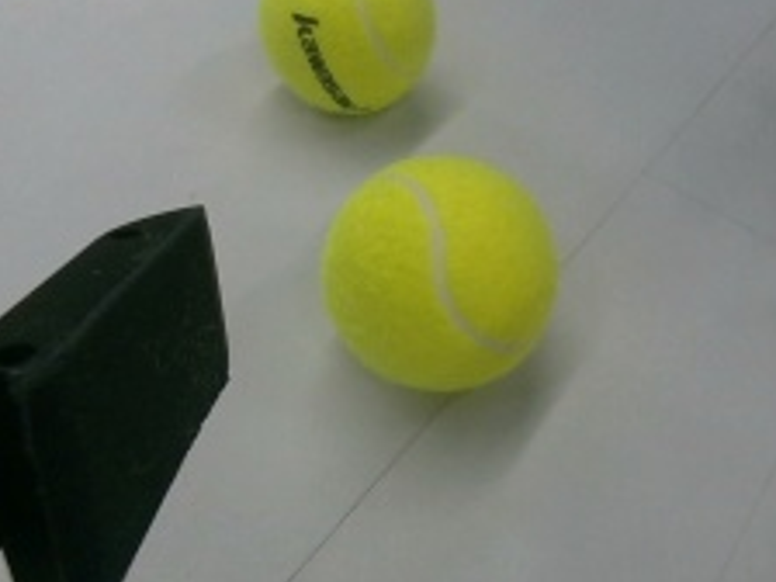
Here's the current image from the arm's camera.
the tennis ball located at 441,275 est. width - 6.2 cm.
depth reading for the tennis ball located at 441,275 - 18.6 cm.
